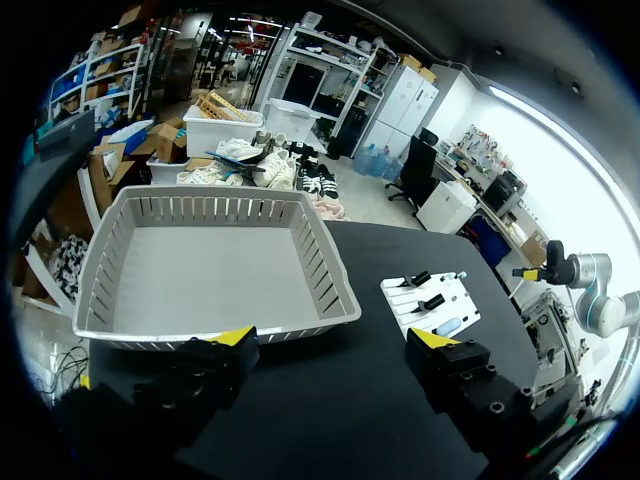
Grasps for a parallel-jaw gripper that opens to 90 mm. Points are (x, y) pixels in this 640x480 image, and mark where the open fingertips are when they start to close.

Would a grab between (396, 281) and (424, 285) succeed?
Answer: Yes

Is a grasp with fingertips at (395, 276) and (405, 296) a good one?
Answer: Yes

